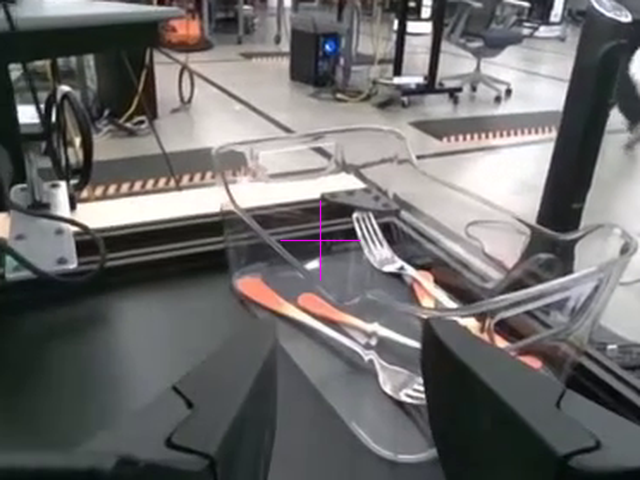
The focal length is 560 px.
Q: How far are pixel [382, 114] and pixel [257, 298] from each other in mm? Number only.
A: 3966
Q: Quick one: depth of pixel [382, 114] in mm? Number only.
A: 4219
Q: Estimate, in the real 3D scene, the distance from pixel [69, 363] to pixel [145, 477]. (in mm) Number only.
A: 352
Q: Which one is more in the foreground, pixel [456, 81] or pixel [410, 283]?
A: pixel [410, 283]
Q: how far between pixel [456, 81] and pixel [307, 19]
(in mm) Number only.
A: 1357
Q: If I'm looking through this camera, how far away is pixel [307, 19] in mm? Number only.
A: 4564
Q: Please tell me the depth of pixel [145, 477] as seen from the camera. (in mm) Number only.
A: 37
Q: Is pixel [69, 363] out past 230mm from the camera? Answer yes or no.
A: Yes
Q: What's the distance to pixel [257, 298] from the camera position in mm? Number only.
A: 412
